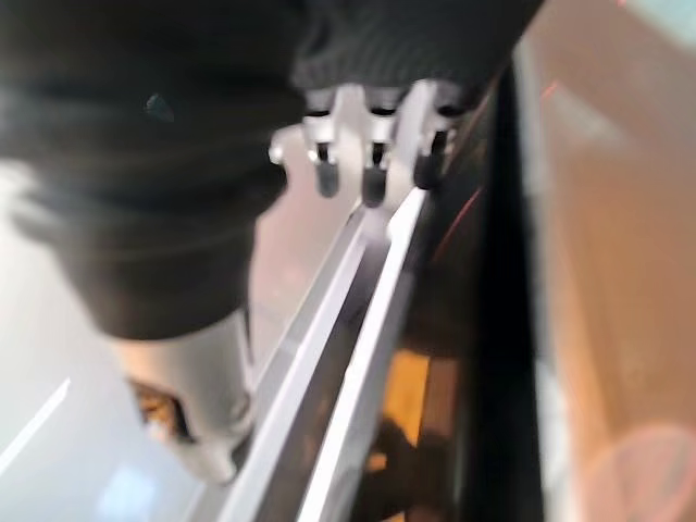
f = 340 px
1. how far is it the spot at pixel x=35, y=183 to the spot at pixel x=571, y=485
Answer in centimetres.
21.8
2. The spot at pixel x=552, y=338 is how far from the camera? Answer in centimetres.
12.1
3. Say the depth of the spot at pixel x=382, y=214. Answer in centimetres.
21.1
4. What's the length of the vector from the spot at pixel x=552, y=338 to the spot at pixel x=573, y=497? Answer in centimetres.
9.2
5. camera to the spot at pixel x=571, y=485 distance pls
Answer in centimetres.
15.8
